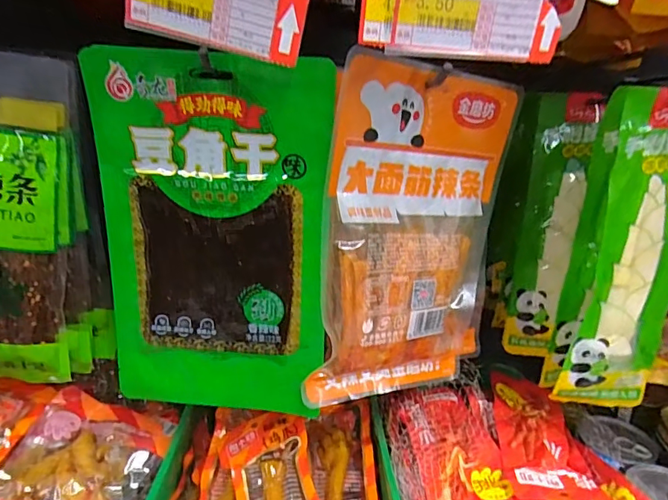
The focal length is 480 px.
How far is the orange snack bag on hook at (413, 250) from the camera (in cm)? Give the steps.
Opposite edges: (415, 60), (353, 400)
Physical size ≈ 27.6 cm
Apparent size = √((415 - 353)² + (400 - 60)²) = 346 px
Depth = focal length · physical size / apparent size = 480 · 27.6 / 346 = 38.3 cm
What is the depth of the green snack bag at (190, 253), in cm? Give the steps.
Opposite edges: (209, 52), (209, 405)
Physical size ≈ 26.0 cm
Apparent size = 405 - 52 = 353 px
Depth = focal length · physical size / apparent size = 480 · 26.0 / 353 = 35.4 cm
